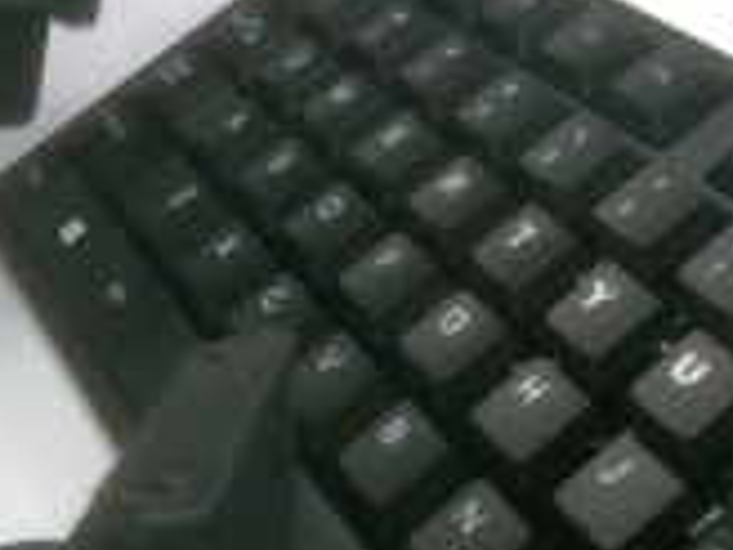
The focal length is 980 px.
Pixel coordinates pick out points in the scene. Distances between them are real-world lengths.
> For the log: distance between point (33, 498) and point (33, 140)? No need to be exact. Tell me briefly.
0.11 metres
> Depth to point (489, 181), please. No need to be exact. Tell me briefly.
Around 0.17 metres.
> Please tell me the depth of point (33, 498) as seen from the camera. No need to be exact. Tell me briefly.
That's 0.19 metres.
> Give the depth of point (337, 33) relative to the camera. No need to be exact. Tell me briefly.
It's about 0.21 metres away.
